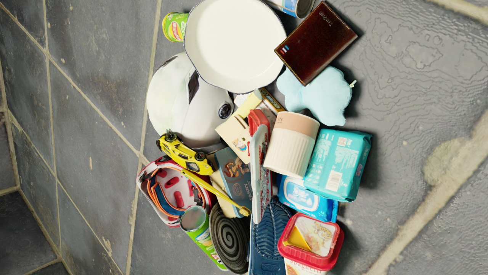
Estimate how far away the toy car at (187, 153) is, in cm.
81.4
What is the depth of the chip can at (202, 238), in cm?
90.6
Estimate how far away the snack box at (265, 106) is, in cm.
76.4
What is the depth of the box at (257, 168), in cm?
72.0
